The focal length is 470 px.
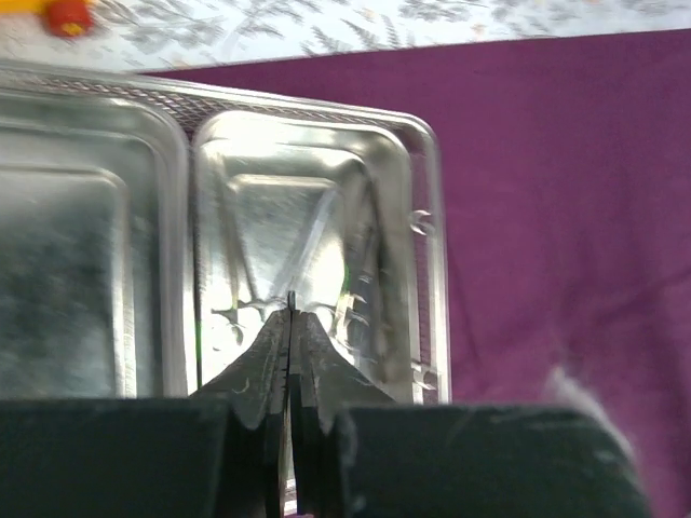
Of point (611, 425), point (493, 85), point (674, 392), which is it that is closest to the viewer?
point (493, 85)

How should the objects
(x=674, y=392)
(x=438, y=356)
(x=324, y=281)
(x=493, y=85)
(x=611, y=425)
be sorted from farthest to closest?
(x=674, y=392), (x=611, y=425), (x=493, y=85), (x=324, y=281), (x=438, y=356)

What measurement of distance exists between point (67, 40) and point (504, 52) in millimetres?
400

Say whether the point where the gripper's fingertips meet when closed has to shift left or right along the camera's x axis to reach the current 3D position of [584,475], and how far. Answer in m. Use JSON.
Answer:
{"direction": "right", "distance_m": 0.032}

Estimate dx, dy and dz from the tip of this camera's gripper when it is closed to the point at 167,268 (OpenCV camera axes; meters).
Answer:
(-0.105, -0.014, 0.158)

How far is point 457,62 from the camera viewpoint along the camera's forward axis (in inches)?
17.76

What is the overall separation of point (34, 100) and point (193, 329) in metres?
0.170

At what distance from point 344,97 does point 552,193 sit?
0.853ft

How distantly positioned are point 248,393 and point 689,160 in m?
0.758

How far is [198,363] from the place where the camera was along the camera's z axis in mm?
306

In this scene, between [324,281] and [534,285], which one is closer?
[324,281]

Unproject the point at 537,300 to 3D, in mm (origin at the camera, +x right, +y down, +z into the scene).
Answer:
(195, 43, 492)

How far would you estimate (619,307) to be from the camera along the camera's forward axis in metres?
0.564

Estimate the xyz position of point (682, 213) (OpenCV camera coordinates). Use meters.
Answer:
(0.437, -0.059, 0.640)

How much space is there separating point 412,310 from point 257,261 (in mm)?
120

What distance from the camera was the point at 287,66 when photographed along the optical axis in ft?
1.180

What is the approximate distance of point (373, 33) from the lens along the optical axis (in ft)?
1.322

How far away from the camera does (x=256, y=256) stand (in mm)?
339

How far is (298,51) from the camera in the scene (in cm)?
36.5

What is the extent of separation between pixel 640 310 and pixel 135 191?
22.83 inches

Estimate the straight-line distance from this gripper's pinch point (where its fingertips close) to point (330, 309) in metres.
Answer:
0.220

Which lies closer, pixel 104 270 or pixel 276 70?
pixel 104 270

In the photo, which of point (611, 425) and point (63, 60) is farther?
point (611, 425)

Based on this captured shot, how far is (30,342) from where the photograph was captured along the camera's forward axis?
0.262m

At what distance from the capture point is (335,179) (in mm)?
376

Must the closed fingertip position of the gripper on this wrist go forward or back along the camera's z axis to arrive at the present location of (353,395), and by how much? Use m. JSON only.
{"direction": "back", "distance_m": 0.068}

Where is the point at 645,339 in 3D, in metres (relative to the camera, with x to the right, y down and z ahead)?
(0.359, 0.097, 0.588)
